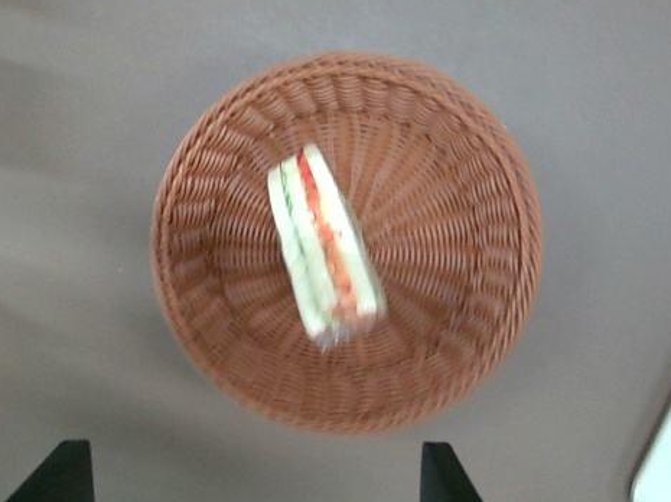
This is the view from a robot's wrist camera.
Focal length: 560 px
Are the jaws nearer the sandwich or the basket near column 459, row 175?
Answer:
The sandwich
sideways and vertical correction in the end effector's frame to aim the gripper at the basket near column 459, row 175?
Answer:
13.8 cm to the right; 8.0 cm up
